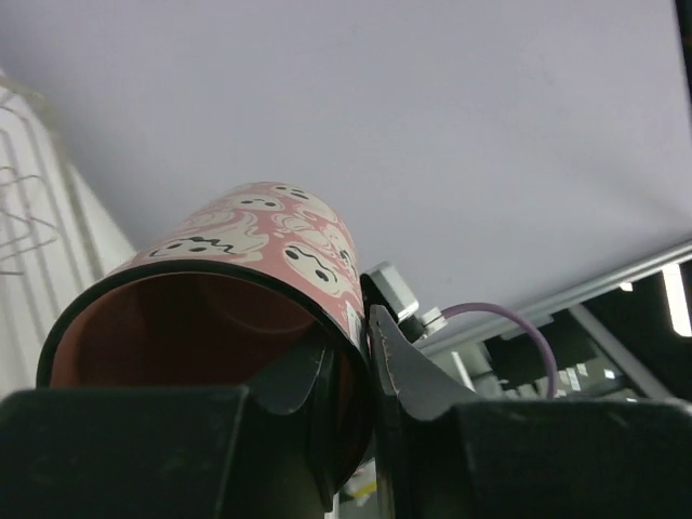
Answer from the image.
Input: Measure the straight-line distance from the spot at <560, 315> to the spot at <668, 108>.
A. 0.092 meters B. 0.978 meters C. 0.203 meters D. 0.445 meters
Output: D. 0.445 meters
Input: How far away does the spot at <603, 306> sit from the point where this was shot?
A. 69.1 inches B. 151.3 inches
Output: B. 151.3 inches
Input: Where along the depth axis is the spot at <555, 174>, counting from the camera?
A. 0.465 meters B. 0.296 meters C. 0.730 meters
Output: C. 0.730 meters
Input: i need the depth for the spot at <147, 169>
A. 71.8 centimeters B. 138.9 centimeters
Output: A. 71.8 centimeters
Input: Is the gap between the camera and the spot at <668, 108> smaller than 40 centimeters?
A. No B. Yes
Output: A. No
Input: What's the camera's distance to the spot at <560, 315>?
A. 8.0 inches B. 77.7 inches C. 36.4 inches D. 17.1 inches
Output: C. 36.4 inches
